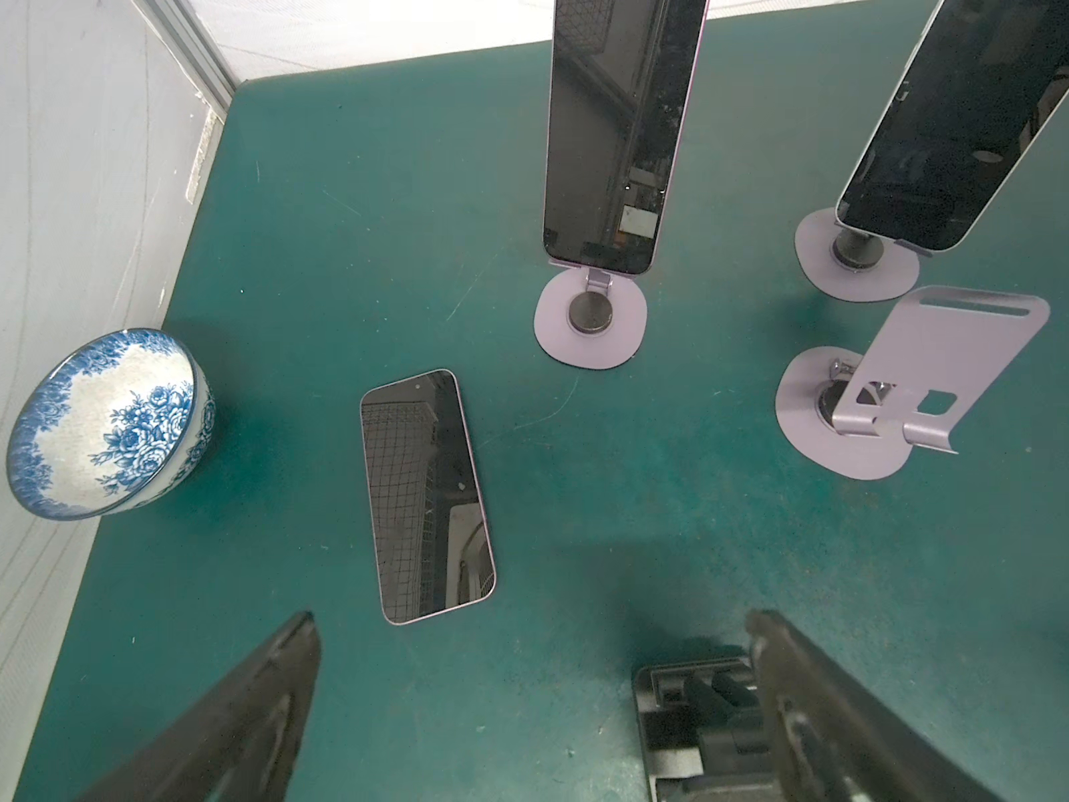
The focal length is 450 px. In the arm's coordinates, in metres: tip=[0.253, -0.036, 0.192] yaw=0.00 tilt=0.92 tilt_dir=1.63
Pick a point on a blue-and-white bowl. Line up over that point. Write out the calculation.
Blue-and-white bowl: at (106, 423)
Spot straight below the gripper: (560, 624)
Offset right in the picture ≈ -0.319 m
Offset up in the picture ≈ 0.121 m
Picture right, in the arm's axes = (cos(yaw), sin(yaw)) = (cos(0.00), sin(0.00)) = (1.000, 0.000)
Picture up, in the arm's axes = (-sin(yaw), cos(yaw)) = (0.000, 1.000)
Move = offset right × picture right + offset up × picture up = -0.319 × (1.000, 0.000) + 0.121 × (0.000, 1.000) = (-0.319, 0.121) m
Goal = tip + move = (0.253, -0.036) + (-0.319, 0.121) = (-0.066, 0.085) m
Distance to move = √((-0.319)² + 0.121²) = 0.341 m
Lined up to begin with (within 0.02 m)? 0.341 ≥ 0.02, so no
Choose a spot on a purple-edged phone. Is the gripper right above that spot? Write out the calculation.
Purple-edged phone: at (427, 496)
Spot straight below the gripper: (560, 624)
Offset right in the picture ≈ -0.083 m
Offset up in the picture ≈ 0.069 m
Picture right, in the arm's axes = (cos(yaw), sin(yaw)) = (cos(0.00), sin(0.00)) = (1.000, 0.000)
Picture up, in the arm's axes = (-sin(yaw), cos(yaw)) = (0.000, 1.000)
Move = offset right × picture right + offset up × picture up = -0.083 × (1.000, 0.000) + 0.069 × (0.000, 1.000) = (-0.083, 0.069) m
Goal = tip + move = (0.253, -0.036) + (-0.083, 0.069) = (0.170, 0.033) m
Distance to move = √((-0.083)² + 0.069²) = 0.108 m
Lined up (within 0.02 m)? 0.108 ≥ 0.02, so no
